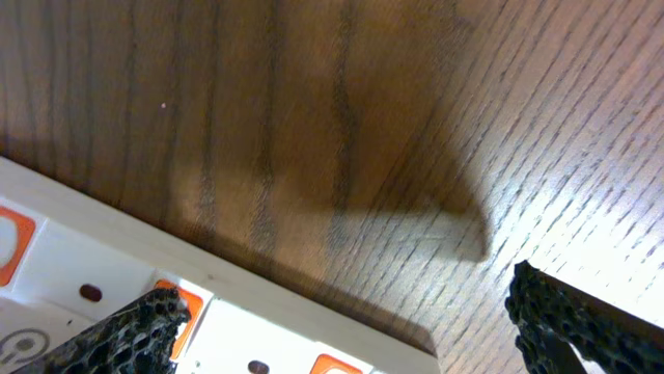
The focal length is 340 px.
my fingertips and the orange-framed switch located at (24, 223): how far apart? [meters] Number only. 0.094
